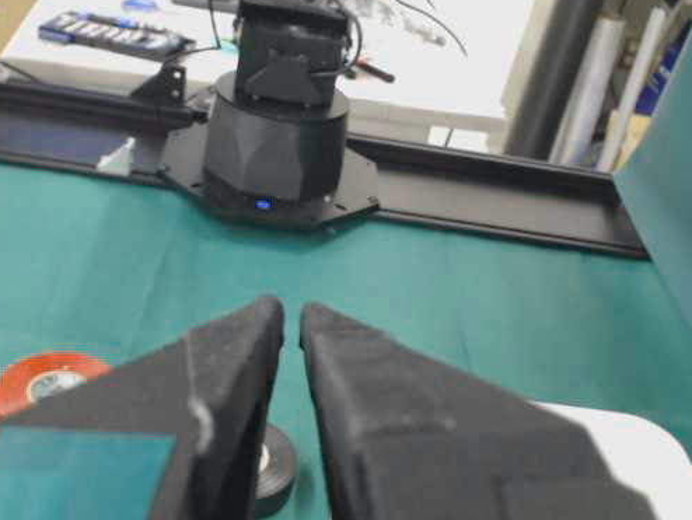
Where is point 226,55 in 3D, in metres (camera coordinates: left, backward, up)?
(0.171, -1.301, 0.291)

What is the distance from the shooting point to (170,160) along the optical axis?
83.7 centimetres

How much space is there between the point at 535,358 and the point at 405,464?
62.8 centimetres

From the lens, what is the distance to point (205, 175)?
822 millimetres

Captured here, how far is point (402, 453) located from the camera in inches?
3.43

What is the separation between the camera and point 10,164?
811 millimetres

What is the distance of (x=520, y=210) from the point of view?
0.922 metres

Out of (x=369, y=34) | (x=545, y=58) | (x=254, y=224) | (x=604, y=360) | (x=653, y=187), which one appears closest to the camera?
(x=604, y=360)

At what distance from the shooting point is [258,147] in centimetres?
78.5

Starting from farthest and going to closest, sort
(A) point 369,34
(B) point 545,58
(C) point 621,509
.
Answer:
(B) point 545,58, (A) point 369,34, (C) point 621,509

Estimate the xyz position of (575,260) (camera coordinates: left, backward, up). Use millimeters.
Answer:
(-213, -855, 0)

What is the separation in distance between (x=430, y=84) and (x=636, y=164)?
505 mm

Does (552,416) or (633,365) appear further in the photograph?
(633,365)

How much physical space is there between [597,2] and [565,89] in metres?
0.244

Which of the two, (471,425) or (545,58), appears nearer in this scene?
(471,425)

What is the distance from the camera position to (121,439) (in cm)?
8.9

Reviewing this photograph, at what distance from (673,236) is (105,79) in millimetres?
780

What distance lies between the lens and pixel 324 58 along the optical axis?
0.784 meters

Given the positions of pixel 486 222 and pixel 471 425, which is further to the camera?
pixel 486 222

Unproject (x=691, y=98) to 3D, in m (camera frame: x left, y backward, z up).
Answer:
(-0.305, -0.819, 0.142)

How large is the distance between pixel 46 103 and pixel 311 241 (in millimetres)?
352

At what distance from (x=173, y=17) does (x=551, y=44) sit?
1340 millimetres

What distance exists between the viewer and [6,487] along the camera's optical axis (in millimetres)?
78
